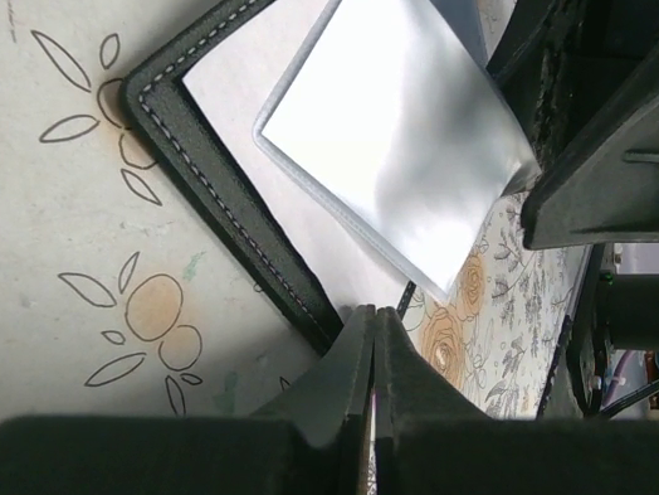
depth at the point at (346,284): 0.147 metres
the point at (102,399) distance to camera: 0.094 metres
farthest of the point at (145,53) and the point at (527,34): the point at (527,34)
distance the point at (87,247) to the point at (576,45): 0.174 metres
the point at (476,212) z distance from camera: 0.170 metres
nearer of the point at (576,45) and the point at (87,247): the point at (87,247)
